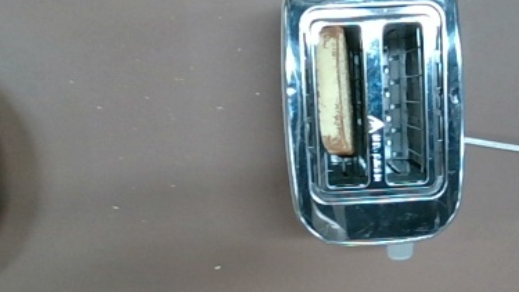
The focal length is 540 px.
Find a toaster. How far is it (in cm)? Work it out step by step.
Position in the image: (371, 61)
Endpoints: (284, 107), (462, 107)
Apparent span = 462 − 284 = 178 px
Real span ≈ 15.3 cm
Depth = focal length × real span / apparent span = 540 × 15.3 / 178 = 46.4 cm
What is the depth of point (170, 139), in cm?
63.7
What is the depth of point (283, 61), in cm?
45.7
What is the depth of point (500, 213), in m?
0.655
